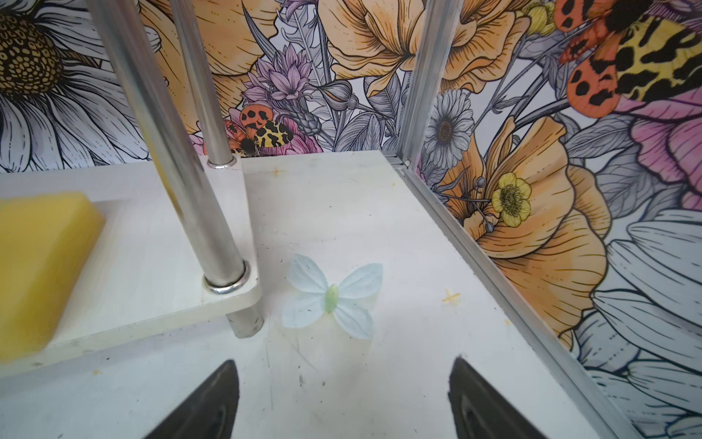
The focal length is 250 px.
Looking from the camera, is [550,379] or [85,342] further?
[550,379]

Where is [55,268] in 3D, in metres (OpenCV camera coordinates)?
(-0.170, 0.021, 0.144)

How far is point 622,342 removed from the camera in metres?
0.23

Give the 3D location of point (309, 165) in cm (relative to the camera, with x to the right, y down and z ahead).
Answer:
(-6.1, -10.4, 42.6)

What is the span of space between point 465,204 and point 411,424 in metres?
0.32

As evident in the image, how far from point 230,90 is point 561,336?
1.778 ft

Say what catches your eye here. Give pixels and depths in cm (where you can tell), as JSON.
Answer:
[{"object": "printed pale-blue butterfly", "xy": [331, 300], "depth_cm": 24.4}, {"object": "deep yellow sponge", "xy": [37, 262]}]

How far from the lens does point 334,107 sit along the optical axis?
0.45 meters

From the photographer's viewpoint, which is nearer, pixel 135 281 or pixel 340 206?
pixel 135 281

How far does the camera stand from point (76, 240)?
165 millimetres

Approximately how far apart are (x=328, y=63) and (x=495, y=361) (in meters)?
0.43

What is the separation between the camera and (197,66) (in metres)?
0.22

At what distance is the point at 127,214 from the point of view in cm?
20.5

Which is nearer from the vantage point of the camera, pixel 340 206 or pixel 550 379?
pixel 550 379

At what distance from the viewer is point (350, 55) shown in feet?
1.31

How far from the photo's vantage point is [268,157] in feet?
1.43

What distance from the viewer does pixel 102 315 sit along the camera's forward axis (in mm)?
145

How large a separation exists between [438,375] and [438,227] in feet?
0.60
